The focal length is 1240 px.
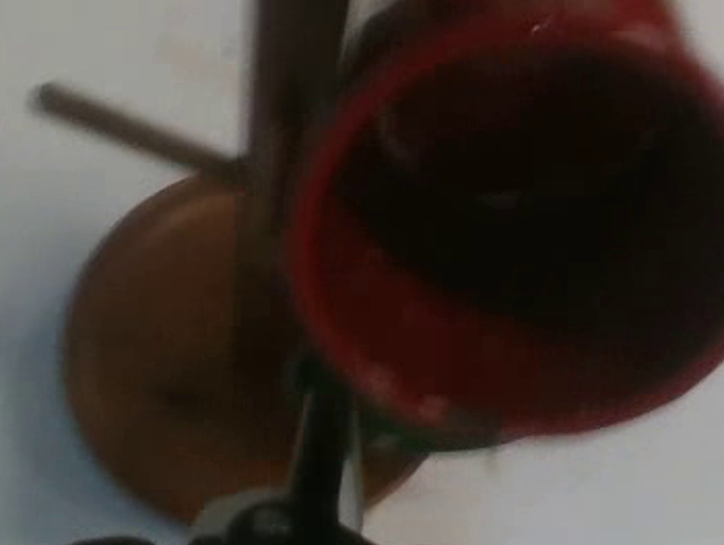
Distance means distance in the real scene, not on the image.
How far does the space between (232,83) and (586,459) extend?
216 millimetres

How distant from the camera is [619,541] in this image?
473 mm

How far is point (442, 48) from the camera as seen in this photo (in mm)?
225

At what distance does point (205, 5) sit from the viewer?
552 millimetres

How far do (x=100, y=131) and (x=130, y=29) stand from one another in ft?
0.71

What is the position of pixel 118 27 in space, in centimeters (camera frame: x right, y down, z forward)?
(-10.6, -10.7, 54.2)

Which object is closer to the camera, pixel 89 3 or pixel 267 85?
pixel 267 85

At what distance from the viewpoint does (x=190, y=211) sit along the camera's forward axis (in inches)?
18.56

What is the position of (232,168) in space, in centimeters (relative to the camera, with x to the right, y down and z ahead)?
(-3.6, -2.9, 34.3)

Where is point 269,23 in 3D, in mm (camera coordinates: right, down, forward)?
(-20, -52, 260)

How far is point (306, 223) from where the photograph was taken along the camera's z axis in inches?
9.71

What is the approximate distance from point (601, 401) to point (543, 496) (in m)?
0.21

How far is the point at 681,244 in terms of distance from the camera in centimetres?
28.7

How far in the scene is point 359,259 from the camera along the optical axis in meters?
0.29

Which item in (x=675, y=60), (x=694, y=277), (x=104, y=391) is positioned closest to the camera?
(x=675, y=60)

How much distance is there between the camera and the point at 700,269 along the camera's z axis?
0.28m

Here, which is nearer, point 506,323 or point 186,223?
point 506,323

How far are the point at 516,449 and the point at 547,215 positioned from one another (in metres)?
0.18

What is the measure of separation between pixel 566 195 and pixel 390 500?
0.19 meters

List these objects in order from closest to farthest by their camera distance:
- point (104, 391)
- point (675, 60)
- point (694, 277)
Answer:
point (675, 60), point (694, 277), point (104, 391)

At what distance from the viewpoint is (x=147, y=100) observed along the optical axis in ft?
1.73

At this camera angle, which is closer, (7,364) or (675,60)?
(675,60)

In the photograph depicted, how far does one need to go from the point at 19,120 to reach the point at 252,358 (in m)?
0.16
